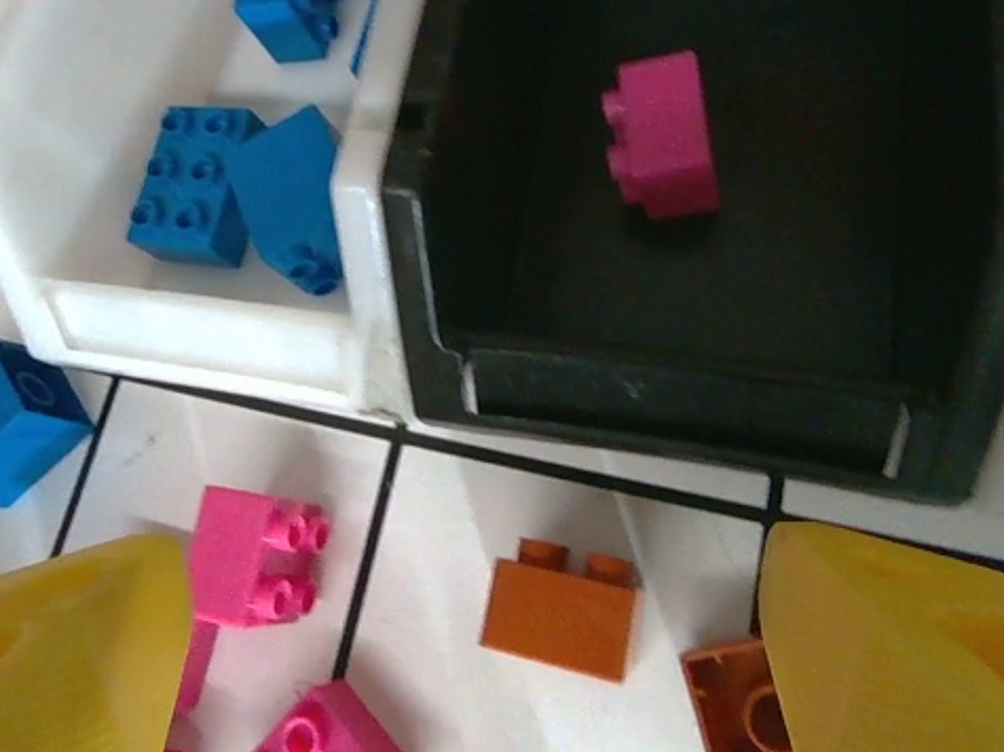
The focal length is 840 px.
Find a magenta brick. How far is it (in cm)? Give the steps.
Location: (664, 136)
Edge pixels: (645, 61), (669, 217)
Apparent span = sqrt((669 - 645)^2 + (217 - 61)^2) = 158 px
True span: about 4.2 cm
Distance from the camera = focal length * true span / apparent span = 840 * 4.2 / 158 = 22.3 cm
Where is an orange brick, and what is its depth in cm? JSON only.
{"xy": [563, 609], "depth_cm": 18.0}
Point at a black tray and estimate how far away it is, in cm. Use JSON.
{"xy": [664, 396], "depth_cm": 18.0}
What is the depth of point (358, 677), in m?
0.217
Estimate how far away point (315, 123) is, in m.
0.238
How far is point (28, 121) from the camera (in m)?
0.225
